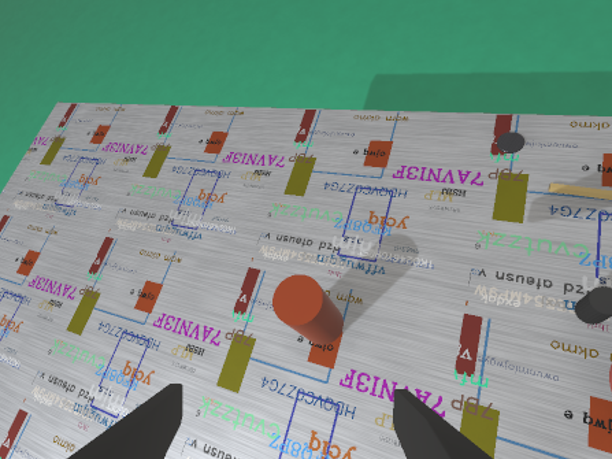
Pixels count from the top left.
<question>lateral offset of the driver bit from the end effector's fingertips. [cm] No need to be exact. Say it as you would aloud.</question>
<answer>right by twenty-four centimetres</answer>
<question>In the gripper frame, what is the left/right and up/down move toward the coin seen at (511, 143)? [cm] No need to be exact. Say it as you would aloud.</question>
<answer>right by nineteen centimetres and up by fourteen centimetres</answer>
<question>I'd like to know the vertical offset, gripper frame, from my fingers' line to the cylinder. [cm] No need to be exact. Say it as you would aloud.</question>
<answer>up by one centimetre</answer>
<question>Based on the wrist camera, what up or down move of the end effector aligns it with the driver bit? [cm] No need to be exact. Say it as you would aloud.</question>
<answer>up by nine centimetres</answer>
